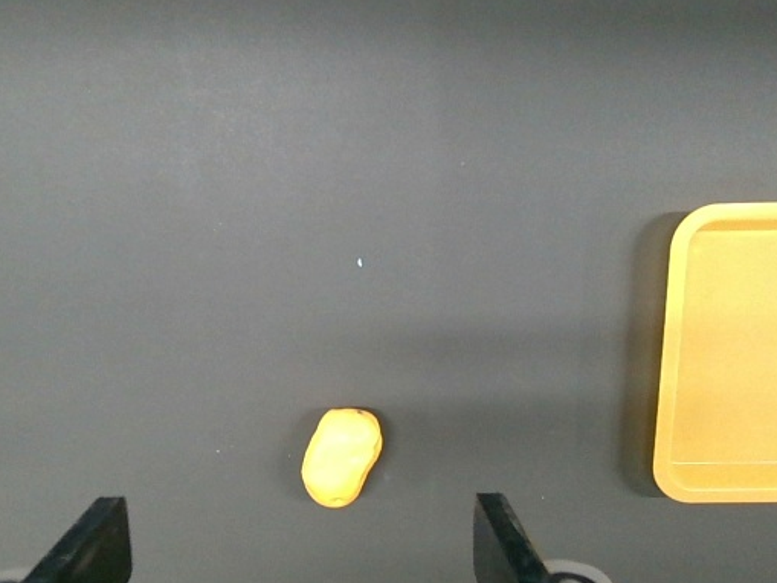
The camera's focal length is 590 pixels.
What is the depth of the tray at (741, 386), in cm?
51.1
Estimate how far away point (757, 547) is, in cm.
55.9
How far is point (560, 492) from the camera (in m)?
0.554
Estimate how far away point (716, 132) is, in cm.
49.5
